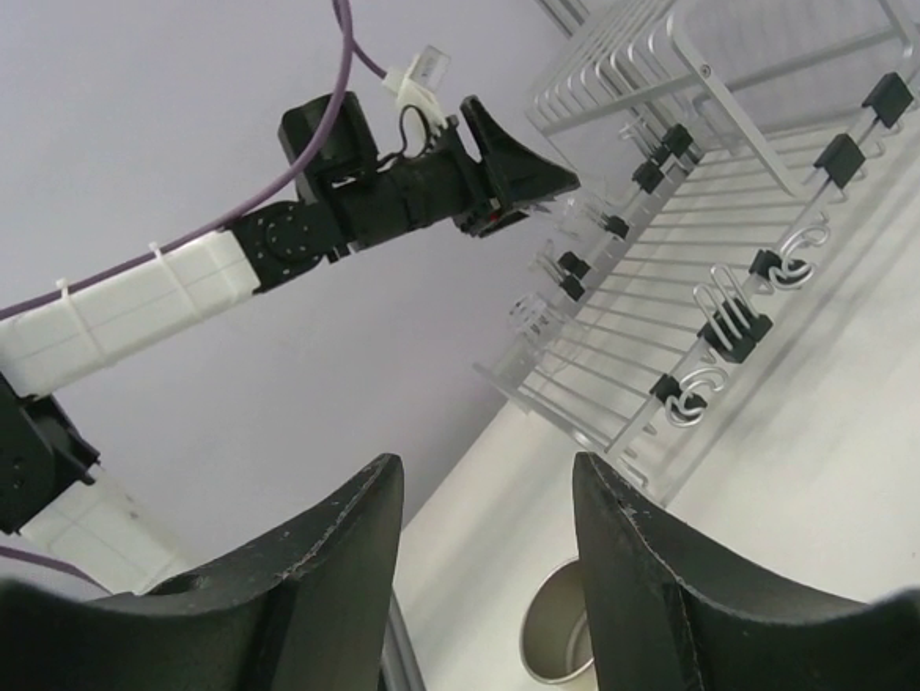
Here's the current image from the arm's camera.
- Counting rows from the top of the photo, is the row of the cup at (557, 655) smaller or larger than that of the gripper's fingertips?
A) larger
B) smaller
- A)
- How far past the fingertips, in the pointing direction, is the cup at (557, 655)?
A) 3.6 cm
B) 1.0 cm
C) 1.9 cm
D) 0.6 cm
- A)
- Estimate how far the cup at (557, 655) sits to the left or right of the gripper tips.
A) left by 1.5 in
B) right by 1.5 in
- B)
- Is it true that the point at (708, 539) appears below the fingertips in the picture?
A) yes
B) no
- A)
